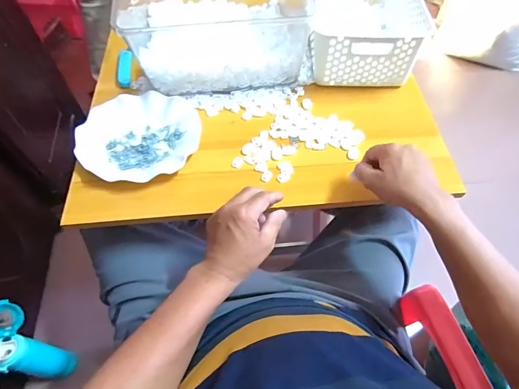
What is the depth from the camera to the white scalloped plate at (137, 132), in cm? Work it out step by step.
Edges: (74, 136), (200, 136)
True size across the view ≈ 20.1 cm
Size in pixels = 200 - 74 = 126 px
Focal length ≈ 340 px
Distance = focal length × true size / size in pixels = 340 × 20.1 / 126 = 54.2 cm
